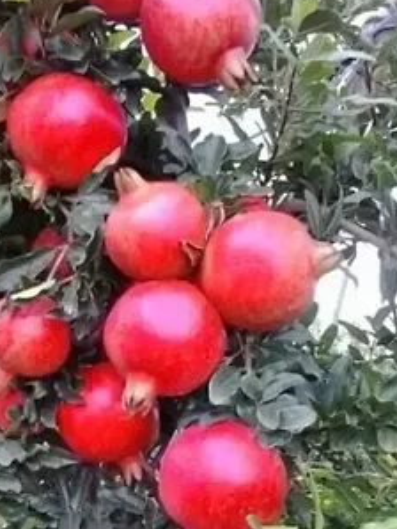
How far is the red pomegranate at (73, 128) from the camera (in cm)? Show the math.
Opposite edges: (11, 152), (120, 105)
True size ~ 5.9 cm
Size in pixels = sqrt((120 - 11)**2 + (152 - 105)**2) = 119 px
Focal length ~ 1080 px
Distance = focal length * true size / size in pixels = 1080 * 5.9 / 119 = 53.5 cm
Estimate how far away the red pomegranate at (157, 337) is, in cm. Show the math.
Opposite edges: (148, 281), (148, 408)
True size ~ 5.8 cm
Size in pixels = 408 - 281 = 127 px
Distance = focal length * true size / size in pixels = 1080 * 5.8 / 127 = 49.3 cm
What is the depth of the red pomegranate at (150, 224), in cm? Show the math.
Opposite edges: (134, 170), (134, 281)
True size ~ 5.1 cm
Size in pixels = 281 - 170 = 111 px
Distance = focal length * true size / size in pixels = 1080 * 5.1 / 111 = 49.6 cm
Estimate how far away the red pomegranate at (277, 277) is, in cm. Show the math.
Opposite edges: (297, 218), (227, 325)
True size ~ 5.7 cm
Size in pixels = sqrt((297 - 227)**2 + (325 - 218)**2) = 128 px
Distance = focal length * true size / size in pixels = 1080 * 5.7 / 128 = 48.1 cm
